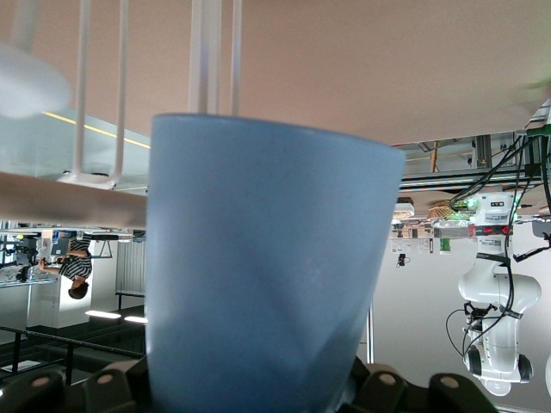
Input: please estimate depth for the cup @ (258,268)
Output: 3.2 inches.
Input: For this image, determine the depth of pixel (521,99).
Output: 16.4 inches.
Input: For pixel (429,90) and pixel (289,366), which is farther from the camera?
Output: Pixel (429,90).
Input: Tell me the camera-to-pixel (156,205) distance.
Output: 3.5 inches.
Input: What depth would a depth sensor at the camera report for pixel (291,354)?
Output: 3.5 inches.
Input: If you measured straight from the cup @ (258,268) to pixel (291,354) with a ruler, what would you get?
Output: 1.1 inches.
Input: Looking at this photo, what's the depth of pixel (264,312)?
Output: 3.3 inches.
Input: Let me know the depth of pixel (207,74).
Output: 4.1 inches.
